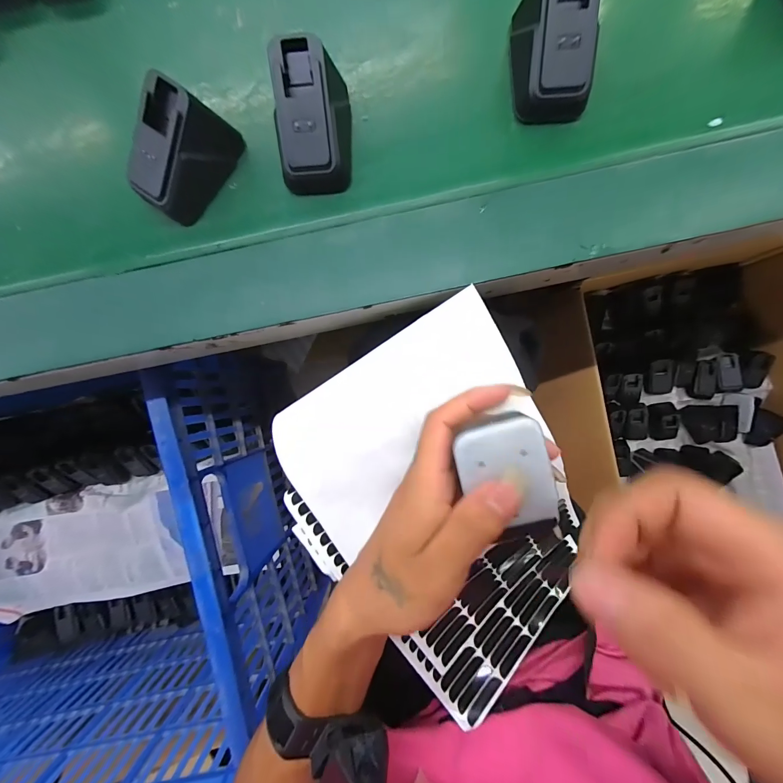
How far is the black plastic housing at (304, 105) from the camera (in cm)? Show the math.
Opposite edges: (304, 33), (320, 194)
Real size ≈ 9.4 cm
Apparent size = √((320 − 304)² + (194 − 33)²) = 162 px
Focal length ≈ 350 px
Distance = focal length × real size / apparent size = 350 × 9.4 / 162 = 20.3 cm
